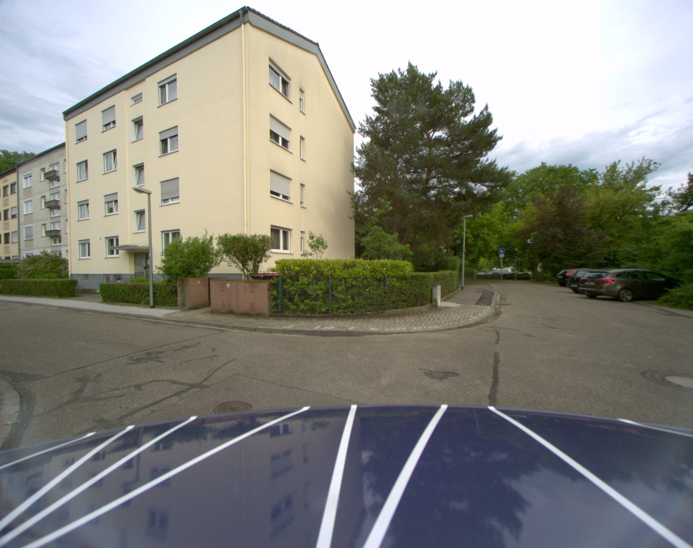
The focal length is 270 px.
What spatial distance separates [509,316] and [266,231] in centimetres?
1092

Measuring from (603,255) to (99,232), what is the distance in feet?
130

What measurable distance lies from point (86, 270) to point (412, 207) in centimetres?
2279

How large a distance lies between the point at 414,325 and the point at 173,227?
13896mm

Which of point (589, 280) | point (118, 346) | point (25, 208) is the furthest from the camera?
point (25, 208)

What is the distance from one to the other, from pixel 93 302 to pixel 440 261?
766 inches

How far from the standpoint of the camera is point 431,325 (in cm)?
759

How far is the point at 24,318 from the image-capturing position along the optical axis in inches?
399

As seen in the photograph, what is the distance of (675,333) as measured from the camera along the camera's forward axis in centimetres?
651

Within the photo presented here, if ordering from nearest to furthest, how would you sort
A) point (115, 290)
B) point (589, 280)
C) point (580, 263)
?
point (115, 290), point (589, 280), point (580, 263)

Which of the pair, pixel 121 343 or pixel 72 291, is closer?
pixel 121 343

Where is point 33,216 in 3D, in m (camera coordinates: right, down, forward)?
(-32.34, -5.93, 28.68)

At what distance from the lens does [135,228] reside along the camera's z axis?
16.8 m

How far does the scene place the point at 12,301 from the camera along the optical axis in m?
15.4

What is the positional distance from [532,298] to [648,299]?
521cm

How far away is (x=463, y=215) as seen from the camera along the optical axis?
16.8 m

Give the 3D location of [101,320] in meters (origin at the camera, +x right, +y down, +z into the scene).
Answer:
(-8.49, 1.61, 9.57)

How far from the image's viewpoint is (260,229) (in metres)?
12.7

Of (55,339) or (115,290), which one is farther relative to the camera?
(115,290)

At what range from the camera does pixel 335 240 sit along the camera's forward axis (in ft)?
62.5

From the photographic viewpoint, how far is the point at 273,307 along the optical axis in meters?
7.99

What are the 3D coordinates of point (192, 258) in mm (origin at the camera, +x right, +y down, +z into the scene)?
(-5849, -574, 10386)
